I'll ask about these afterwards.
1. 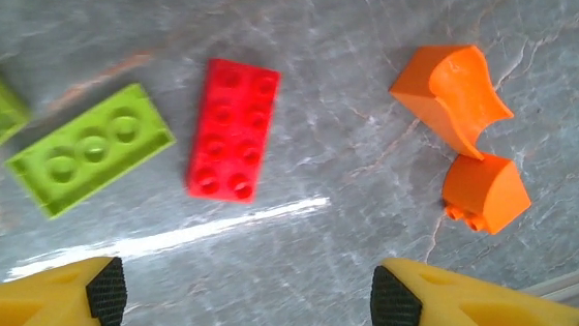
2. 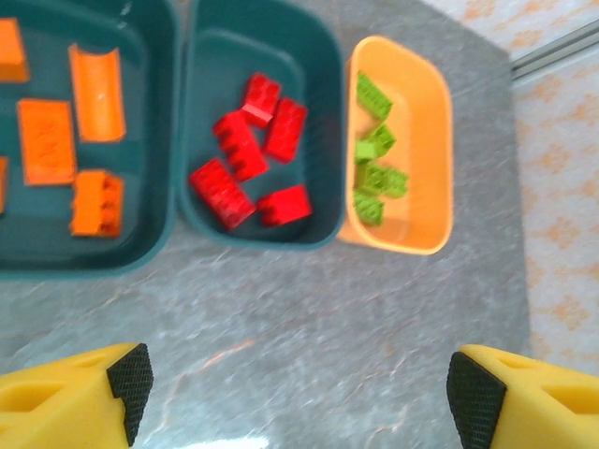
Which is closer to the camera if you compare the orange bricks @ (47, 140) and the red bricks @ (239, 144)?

the orange bricks

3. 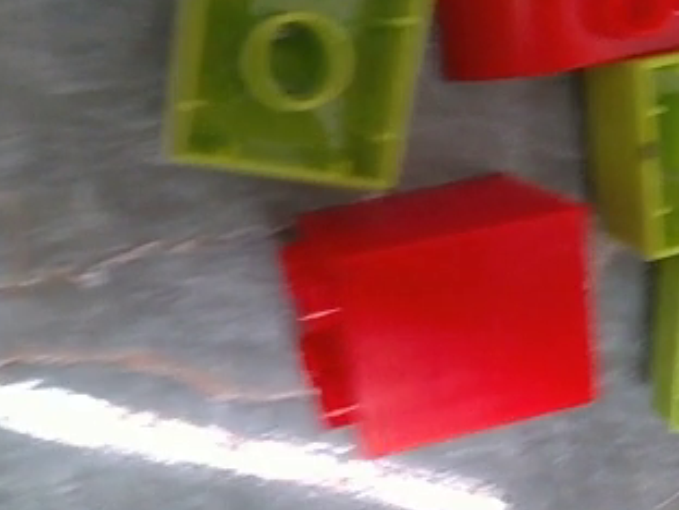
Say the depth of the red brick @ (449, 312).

0.123m

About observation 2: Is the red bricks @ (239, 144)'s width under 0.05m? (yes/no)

yes

